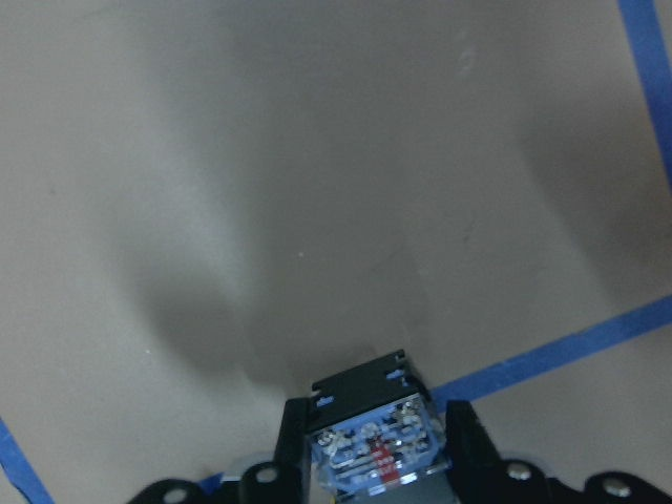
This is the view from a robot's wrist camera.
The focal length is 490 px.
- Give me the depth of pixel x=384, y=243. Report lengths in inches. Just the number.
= 6.2
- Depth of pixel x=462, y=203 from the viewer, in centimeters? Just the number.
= 15.5
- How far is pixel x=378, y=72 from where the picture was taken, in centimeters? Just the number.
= 14.6
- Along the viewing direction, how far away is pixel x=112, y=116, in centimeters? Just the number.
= 14.6
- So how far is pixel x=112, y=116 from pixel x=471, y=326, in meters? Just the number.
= 0.132
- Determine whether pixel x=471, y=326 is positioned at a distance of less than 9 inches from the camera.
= yes
